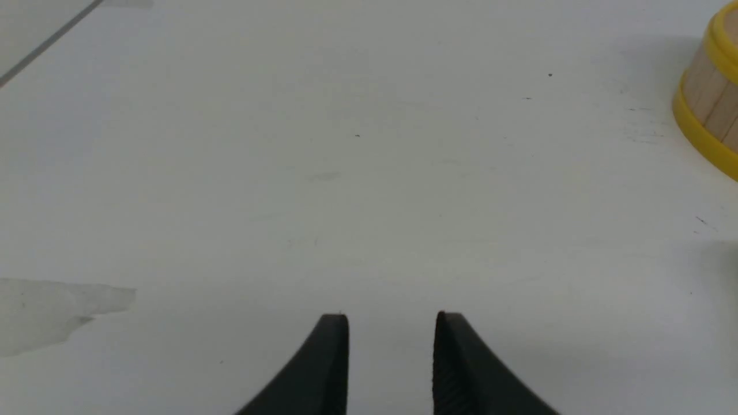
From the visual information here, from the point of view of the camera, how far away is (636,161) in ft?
1.135

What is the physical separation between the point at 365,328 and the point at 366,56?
0.267 meters

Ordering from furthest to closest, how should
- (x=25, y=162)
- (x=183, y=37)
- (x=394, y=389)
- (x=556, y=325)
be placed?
(x=183, y=37)
(x=25, y=162)
(x=556, y=325)
(x=394, y=389)

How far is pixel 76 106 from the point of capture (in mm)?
361

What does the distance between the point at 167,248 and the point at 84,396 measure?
83mm

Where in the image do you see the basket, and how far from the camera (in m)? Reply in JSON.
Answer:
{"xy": [706, 109], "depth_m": 0.353}

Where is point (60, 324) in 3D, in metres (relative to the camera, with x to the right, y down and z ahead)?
(-0.140, 0.050, 0.237)

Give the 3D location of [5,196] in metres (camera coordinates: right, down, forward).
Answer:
(-0.206, -0.010, 0.294)

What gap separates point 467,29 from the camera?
48.0cm

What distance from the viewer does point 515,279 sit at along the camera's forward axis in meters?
0.268

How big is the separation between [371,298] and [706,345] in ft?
0.518

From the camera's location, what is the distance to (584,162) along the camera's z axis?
1.127 ft

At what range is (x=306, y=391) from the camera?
0.082 m

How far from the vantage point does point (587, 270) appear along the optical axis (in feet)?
0.902

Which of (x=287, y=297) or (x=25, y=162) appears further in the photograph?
(x=25, y=162)

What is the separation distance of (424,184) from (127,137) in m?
0.195

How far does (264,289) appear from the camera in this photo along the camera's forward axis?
25.6 centimetres

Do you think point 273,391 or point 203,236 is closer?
point 273,391
